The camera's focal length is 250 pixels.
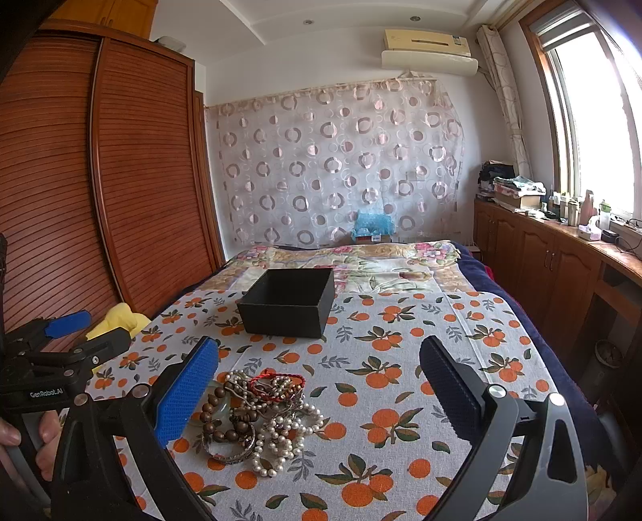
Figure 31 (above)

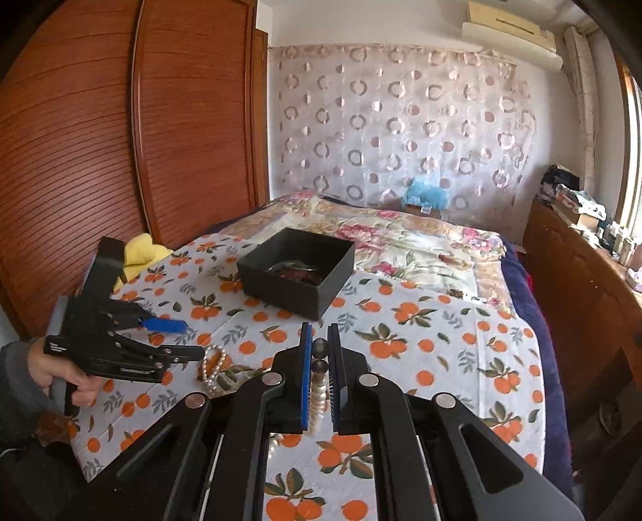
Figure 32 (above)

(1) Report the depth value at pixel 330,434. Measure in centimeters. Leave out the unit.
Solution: 18.9
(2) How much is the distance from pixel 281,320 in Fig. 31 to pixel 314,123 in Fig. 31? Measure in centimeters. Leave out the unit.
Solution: 203.9
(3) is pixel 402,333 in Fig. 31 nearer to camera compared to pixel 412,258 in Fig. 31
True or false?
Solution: True
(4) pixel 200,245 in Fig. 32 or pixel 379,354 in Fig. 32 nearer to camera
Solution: pixel 379,354 in Fig. 32
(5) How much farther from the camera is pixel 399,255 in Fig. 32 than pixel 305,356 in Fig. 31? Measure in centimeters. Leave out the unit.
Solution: 69.9
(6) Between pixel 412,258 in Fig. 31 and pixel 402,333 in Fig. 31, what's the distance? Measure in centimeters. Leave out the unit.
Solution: 107.9
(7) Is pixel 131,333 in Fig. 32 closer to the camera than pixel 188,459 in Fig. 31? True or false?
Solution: False
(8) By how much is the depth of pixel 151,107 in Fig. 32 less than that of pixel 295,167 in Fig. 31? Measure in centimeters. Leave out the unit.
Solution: 141.7
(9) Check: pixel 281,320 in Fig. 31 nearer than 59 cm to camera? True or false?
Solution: True
